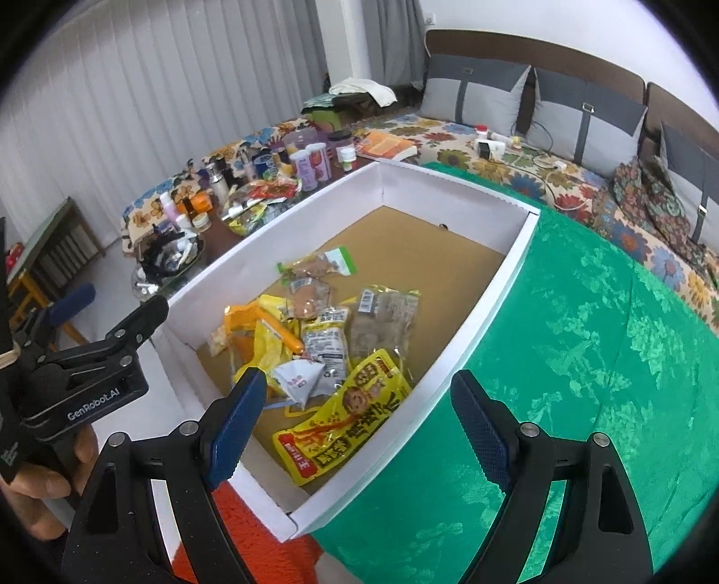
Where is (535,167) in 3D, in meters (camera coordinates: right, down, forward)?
(0.666, -0.474, 0.771)

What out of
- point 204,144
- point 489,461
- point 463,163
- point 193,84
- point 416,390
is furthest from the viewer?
point 204,144

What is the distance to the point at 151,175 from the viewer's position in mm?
1774

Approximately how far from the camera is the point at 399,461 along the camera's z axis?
0.244 meters

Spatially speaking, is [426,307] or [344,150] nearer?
[426,307]

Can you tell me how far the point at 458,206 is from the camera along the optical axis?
420 millimetres

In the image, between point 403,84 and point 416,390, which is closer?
point 416,390

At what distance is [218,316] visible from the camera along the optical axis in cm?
38.0

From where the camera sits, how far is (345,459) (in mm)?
254

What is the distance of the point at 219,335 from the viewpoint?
36.5cm

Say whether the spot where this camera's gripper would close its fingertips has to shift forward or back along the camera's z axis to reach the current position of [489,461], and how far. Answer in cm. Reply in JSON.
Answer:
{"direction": "back", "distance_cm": 5.7}

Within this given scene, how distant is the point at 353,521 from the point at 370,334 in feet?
0.668

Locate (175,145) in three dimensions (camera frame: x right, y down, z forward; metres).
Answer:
(-1.580, -1.337, 1.794)

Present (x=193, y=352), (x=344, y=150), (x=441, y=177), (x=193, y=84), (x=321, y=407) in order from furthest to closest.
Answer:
1. (x=193, y=84)
2. (x=344, y=150)
3. (x=441, y=177)
4. (x=193, y=352)
5. (x=321, y=407)

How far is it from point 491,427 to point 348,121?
5.153 feet

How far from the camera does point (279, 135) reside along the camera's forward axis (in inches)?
43.47

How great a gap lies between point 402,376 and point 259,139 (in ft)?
4.033

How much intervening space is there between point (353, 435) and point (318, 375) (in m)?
0.074

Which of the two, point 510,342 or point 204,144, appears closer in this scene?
point 510,342

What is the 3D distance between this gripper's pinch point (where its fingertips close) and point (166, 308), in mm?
127

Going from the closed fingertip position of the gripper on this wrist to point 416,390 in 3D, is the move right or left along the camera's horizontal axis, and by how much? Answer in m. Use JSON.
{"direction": "right", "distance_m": 0.047}

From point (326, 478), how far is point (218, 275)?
0.291 metres

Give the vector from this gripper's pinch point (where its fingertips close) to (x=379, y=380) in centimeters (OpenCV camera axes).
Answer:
(2.4, 4.6, 13.5)

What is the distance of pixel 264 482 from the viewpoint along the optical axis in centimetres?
17.7

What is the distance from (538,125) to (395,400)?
132.9 cm

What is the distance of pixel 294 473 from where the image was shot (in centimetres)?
24.8

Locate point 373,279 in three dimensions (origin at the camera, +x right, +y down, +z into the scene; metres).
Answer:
(0.029, -0.027, 0.415)
